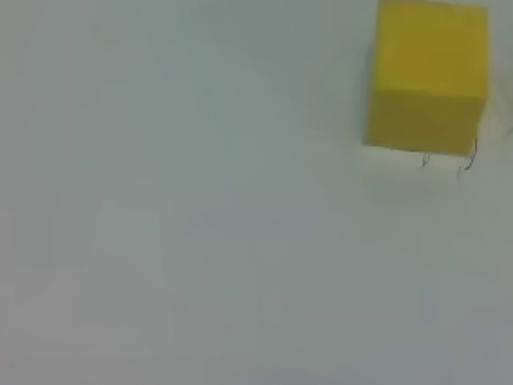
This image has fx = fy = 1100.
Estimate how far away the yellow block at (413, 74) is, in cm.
36.7
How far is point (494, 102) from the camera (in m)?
0.419
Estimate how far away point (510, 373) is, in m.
0.361
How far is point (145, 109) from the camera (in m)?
0.417
